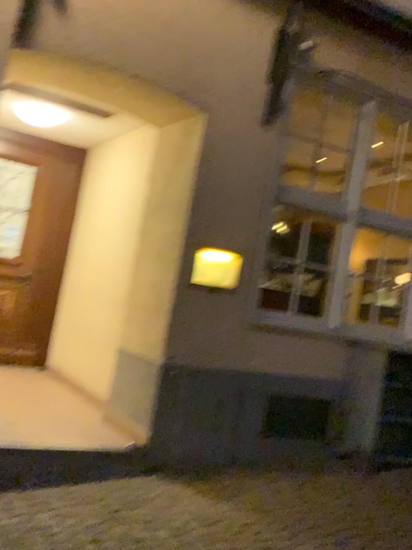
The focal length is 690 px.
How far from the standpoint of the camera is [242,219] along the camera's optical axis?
490 centimetres

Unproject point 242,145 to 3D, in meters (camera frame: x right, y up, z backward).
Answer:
(0.26, 0.93, -4.89)

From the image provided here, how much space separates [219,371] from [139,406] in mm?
614

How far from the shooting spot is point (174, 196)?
4870 mm

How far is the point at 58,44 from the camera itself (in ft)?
14.3

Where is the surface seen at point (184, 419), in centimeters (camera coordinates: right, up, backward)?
(-15, -101, -489)

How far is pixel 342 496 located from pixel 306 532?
2.45ft

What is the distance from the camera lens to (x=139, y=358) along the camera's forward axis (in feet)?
15.7

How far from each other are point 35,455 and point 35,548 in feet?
3.87

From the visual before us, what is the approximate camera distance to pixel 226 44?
4801 millimetres

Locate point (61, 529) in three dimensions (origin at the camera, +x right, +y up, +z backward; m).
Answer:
(-0.71, -1.25, -3.46)

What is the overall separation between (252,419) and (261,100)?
2300 millimetres

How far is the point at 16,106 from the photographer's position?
4.90 metres

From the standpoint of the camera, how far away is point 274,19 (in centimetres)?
486

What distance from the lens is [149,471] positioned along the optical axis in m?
4.68

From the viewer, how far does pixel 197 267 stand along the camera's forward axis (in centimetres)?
487
